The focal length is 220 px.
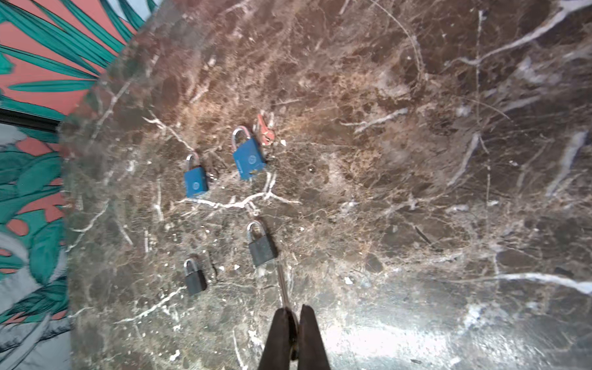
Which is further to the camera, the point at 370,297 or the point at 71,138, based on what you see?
the point at 71,138

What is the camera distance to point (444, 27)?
190 mm

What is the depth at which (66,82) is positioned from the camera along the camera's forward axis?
558 mm

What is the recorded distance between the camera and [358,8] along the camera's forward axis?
22.7 cm

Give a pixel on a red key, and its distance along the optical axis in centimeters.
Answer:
[265, 130], 27.5 centimeters

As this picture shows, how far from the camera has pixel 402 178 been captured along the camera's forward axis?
19.9 centimetres

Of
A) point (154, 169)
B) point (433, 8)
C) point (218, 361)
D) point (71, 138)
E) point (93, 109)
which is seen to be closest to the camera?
point (433, 8)

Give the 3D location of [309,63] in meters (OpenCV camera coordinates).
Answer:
(0.014, -0.125, 0.250)

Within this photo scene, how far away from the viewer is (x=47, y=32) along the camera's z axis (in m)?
0.446

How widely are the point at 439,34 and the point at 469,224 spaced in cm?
14.9

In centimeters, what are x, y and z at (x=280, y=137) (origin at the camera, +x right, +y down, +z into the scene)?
(-1.9, -5.2, 26.4)

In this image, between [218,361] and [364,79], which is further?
[218,361]

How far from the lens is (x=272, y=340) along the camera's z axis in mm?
69

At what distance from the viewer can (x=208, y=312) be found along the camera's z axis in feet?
1.019

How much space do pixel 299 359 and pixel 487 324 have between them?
0.183 meters

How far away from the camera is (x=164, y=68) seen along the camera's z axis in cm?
38.8

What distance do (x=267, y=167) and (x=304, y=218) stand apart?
0.075 meters

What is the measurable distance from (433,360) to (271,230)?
186 millimetres
